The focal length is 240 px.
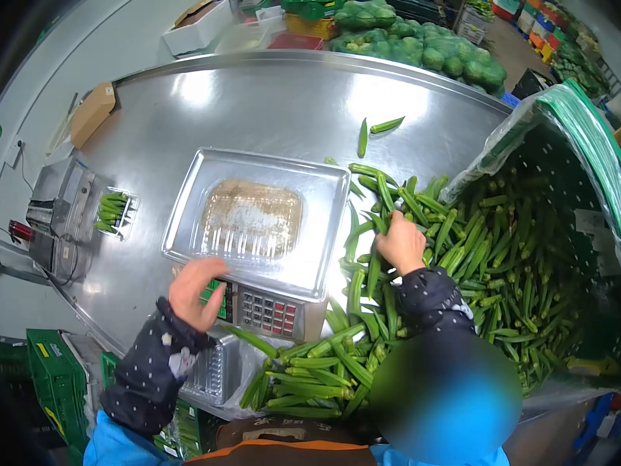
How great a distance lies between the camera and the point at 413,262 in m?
0.363

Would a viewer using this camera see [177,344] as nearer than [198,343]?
Yes

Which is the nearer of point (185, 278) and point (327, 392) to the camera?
point (185, 278)

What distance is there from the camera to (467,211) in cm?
46.2

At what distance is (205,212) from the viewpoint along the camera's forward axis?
1.433 ft

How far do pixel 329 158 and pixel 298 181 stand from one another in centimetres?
15.2

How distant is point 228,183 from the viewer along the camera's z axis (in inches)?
17.54

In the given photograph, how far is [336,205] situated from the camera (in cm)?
41.1

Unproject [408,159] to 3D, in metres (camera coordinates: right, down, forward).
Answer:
(0.250, -0.190, 0.560)

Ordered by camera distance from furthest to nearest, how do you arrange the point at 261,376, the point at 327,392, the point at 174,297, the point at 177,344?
the point at 261,376 > the point at 327,392 > the point at 174,297 > the point at 177,344

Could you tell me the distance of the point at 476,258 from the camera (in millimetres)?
403

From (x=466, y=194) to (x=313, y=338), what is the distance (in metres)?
0.451

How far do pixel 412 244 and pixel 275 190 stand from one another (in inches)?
10.35

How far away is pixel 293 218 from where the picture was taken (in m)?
0.419

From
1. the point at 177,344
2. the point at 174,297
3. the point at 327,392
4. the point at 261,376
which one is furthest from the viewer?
the point at 261,376

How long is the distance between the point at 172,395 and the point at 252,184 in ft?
1.257

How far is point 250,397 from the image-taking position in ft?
1.341

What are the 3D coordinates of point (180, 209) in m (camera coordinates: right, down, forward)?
(-0.270, -0.046, 0.438)

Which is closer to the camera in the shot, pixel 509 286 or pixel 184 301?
pixel 184 301

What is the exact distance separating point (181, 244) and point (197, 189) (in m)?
0.118

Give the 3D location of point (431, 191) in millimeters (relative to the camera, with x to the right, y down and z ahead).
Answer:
(281, -98, 502)

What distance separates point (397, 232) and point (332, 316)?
214mm

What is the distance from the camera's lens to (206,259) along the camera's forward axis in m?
0.305
